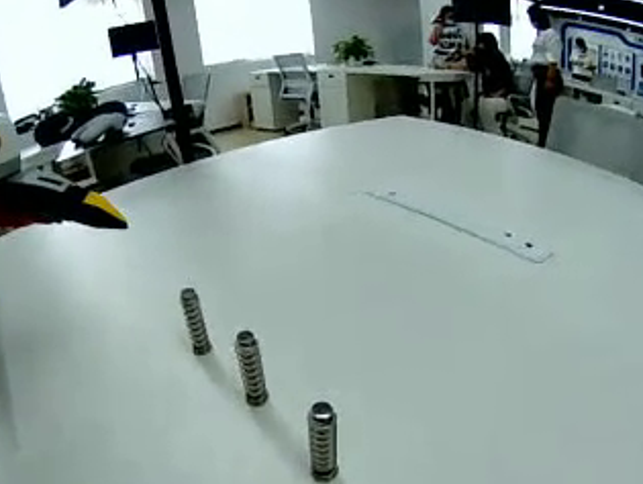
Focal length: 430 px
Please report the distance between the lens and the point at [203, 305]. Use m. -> 0.406 m.
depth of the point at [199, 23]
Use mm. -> Depth: 4497 mm.
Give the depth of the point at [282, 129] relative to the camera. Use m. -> 4.873 m or so.
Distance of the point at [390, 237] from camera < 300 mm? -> no
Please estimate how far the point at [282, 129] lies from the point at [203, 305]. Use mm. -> My estimate is 4683 mm.
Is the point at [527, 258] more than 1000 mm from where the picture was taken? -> no
